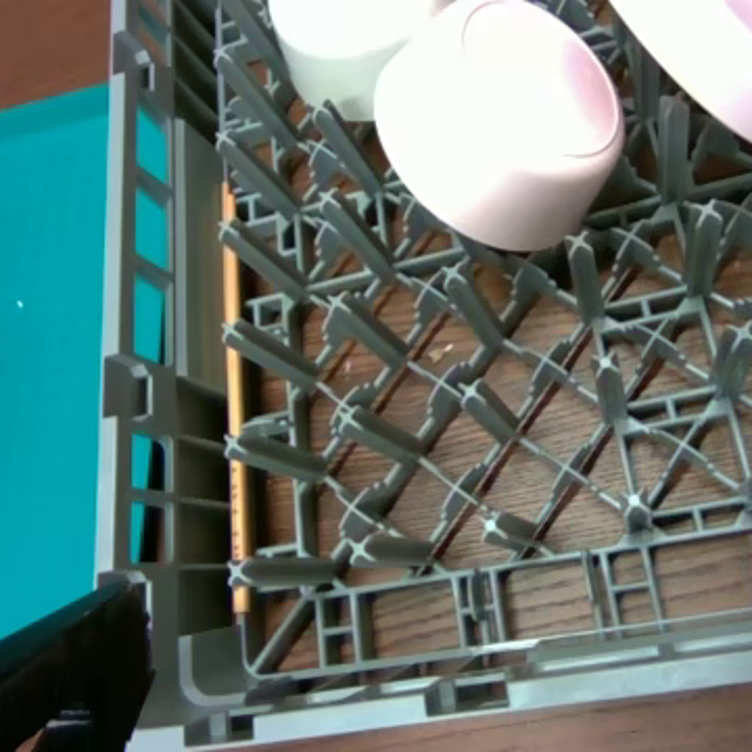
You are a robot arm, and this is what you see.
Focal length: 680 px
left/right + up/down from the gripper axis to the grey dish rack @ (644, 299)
9 cm right, then 4 cm down
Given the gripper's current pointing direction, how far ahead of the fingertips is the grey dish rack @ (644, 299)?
Around 25 cm
